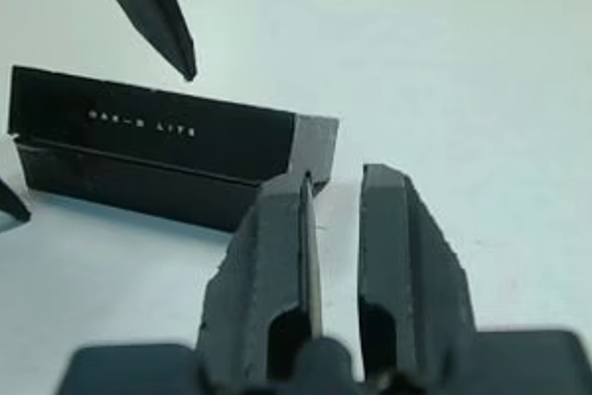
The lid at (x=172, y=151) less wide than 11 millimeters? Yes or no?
No.
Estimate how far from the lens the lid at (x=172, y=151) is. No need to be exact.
21 centimeters.
